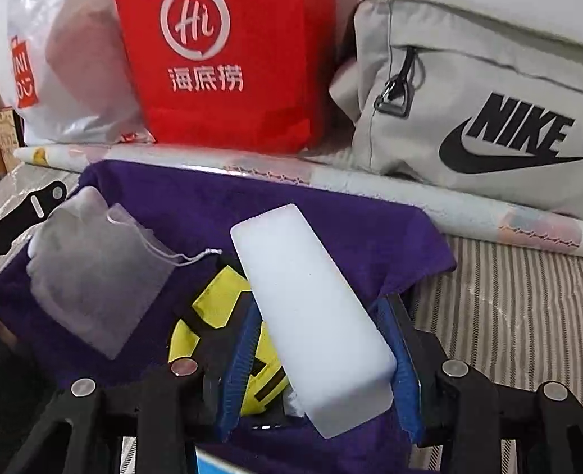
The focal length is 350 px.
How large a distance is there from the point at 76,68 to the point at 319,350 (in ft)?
1.421

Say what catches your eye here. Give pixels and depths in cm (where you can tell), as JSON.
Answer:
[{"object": "white sponge", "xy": [307, 314], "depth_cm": 11.1}, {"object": "purple towel", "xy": [317, 222]}]

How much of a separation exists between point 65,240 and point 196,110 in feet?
0.690

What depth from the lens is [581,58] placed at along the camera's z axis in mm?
190

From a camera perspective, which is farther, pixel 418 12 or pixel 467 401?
pixel 418 12

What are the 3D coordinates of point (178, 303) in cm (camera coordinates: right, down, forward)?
(-8.5, 5.1, 24.8)

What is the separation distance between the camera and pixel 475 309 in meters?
0.229

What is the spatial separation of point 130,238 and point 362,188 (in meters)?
0.190

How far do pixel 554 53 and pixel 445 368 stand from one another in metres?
0.291

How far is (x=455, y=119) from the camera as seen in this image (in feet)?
0.813

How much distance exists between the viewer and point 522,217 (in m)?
0.241

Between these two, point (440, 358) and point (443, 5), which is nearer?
point (440, 358)

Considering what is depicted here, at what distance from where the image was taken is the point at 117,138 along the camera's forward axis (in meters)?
0.407

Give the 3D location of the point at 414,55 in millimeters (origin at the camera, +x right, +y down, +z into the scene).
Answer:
(103, -153, 252)

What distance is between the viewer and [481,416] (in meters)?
0.058

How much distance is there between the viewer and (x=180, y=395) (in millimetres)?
72

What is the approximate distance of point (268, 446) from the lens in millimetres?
171
